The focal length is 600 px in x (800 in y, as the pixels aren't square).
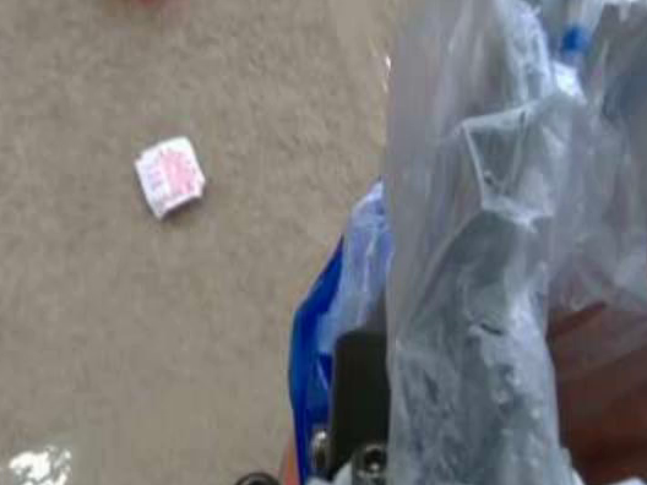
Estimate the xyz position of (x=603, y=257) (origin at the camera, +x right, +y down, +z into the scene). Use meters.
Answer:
(0.070, 0.003, 0.146)

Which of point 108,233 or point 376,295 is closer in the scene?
point 376,295

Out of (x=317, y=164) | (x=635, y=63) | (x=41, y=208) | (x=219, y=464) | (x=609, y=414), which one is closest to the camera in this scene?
(x=635, y=63)

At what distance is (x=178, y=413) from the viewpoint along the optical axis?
1.411 feet

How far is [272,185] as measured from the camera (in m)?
0.514

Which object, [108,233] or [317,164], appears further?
[317,164]

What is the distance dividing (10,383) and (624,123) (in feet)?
1.350

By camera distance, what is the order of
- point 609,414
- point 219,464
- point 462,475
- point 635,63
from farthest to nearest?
point 219,464, point 609,414, point 635,63, point 462,475

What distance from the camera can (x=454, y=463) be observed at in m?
0.092

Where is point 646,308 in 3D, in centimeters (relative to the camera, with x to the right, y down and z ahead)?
(8.9, 1.3, 15.8)

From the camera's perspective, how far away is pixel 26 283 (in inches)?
17.59

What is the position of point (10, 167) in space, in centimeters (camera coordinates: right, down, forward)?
(-23.6, -4.2, 48.0)

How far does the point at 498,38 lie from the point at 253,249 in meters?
0.390

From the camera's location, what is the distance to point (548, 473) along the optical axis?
88 millimetres

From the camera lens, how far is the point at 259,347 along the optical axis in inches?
18.05

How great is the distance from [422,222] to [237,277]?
14.85 inches

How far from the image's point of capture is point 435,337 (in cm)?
10.1

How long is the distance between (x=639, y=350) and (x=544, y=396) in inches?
4.01

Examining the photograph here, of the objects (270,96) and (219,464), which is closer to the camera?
(219,464)

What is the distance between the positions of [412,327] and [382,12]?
538 mm

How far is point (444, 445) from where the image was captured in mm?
94

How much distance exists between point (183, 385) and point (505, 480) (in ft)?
1.235

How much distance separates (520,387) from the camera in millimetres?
92
